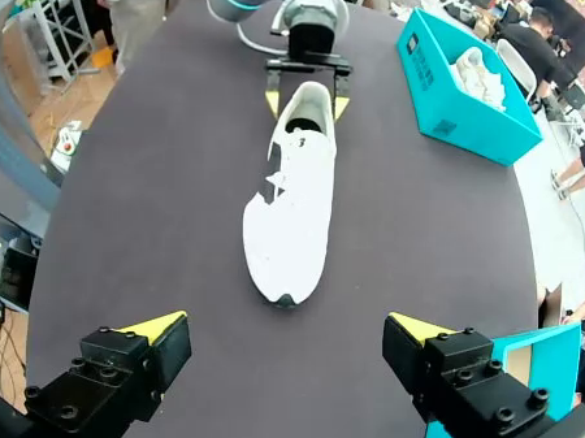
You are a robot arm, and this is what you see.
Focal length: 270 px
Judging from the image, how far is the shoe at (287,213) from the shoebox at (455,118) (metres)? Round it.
0.40 m
